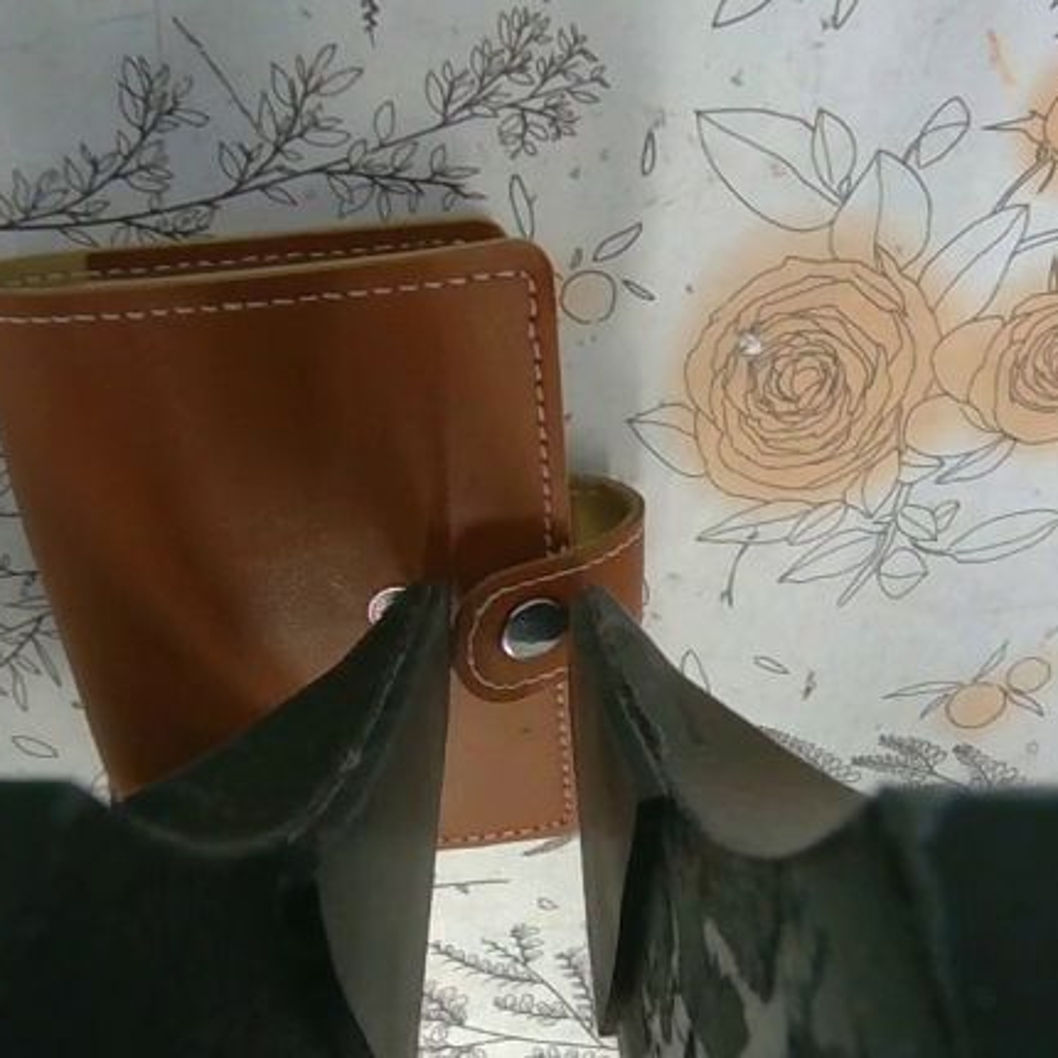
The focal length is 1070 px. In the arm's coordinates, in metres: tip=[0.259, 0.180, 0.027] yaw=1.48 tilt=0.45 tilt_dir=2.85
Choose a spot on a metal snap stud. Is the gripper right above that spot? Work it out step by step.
Metal snap stud: pixel (537, 626)
Spot straight below the gripper: (508, 607)
Offset right in the image ≈ 0.004 m
Offset up in the image ≈ -0.005 m
Image right, in the arm's axes = (cos(yaw), sin(yaw)) = (cos(1.48), sin(1.48)) = (0.091, 0.996)
Image up, in the arm's axes = (-sin(yaw), cos(yaw)) = (-0.996, 0.091)
Move = offset right * image right + offset up * image up = 0.004 * (0.091, 0.996) + (-0.005) * (-0.996, 0.091) = (0.005, 0.004) m
Goal = tip + move = (0.259, 0.180) + (0.005, 0.004) = (0.264, 0.184) m
Distance to move = sqrt(0.005^2 + 0.004^2) = 0.006 m
Lined up (within 0.02 m)? 0.006 < 0.02, so yes
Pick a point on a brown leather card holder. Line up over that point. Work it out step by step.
Brown leather card holder: pixel (276, 399)
Spot straight below the gripper: (508, 607)
Offset right in the image ≈ -0.029 m
Offset up in the image ≈ 0.032 m
Image right, in the arm's axes = (cos(yaw), sin(yaw)) = (cos(1.48), sin(1.48)) = (0.091, 0.996)
Image up, in the arm's axes = (-sin(yaw), cos(yaw)) = (-0.996, 0.091)
Move = offset right * image right + offset up * image up = -0.029 * (0.091, 0.996) + 0.032 * (-0.996, 0.091) = (-0.035, -0.026) m
Goal = tip + move = (0.259, 0.180) + (-0.035, -0.026) = (0.224, 0.154) m
Distance to move = sqrt((-0.035)^2 + (-0.026)^2) = 0.044 m
Already lined up (within 0.02 m)? 0.044 >= 0.02, so no
